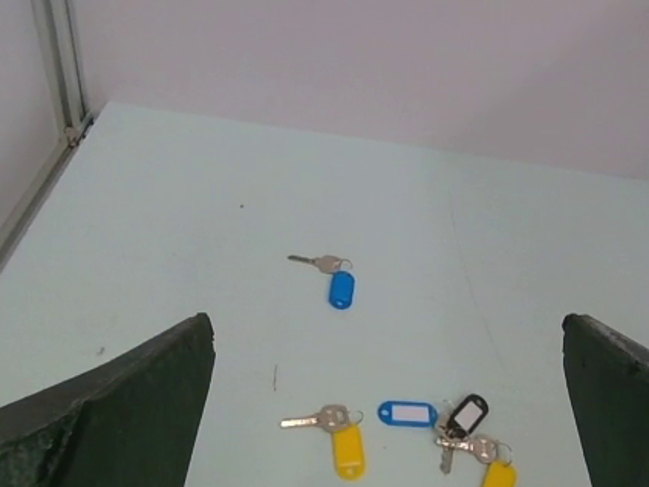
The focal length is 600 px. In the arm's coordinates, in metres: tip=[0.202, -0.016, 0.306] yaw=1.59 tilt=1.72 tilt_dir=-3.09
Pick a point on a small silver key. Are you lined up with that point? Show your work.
Small silver key: at (331, 417)
Spot straight below the gripper: below the image
Offset right in the image ≈ 0.008 m
Offset up in the image ≈ 0.167 m
Image right, in the arm's axes = (cos(yaw), sin(yaw)) = (cos(1.59), sin(1.59)) = (-0.019, 1.000)
Image up, in the arm's axes = (-sin(yaw), cos(yaw)) = (-1.000, -0.019)
Move = offset right * image right + offset up * image up = 0.008 * (-0.019, 1.000) + 0.167 * (-1.000, -0.019) = (-0.167, 0.005) m
Target = tip + move = (0.202, -0.016) + (-0.167, 0.005) = (0.035, -0.011) m
Distance to move = sqrt((-0.167)^2 + 0.005^2) = 0.167 m
Lined up (within 0.02 m)? 0.167 >= 0.02, so no
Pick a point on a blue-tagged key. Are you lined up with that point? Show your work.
Blue-tagged key: at (395, 412)
Spot straight below the gripper: below the image
Offset right in the image ≈ 0.059 m
Offset up in the image ≈ 0.178 m
Image right, in the arm's axes = (cos(yaw), sin(yaw)) = (cos(1.59), sin(1.59)) = (-0.019, 1.000)
Image up, in the arm's axes = (-sin(yaw), cos(yaw)) = (-1.000, -0.019)
Move = offset right * image right + offset up * image up = 0.059 * (-0.019, 1.000) + 0.178 * (-1.000, -0.019) = (-0.179, 0.056) m
Target = tip + move = (0.202, -0.016) + (-0.179, 0.056) = (0.023, 0.040) m
Distance to move = sqrt((-0.179)^2 + 0.056^2) = 0.188 m
Lined up (within 0.02 m)? 0.188 >= 0.02, so no
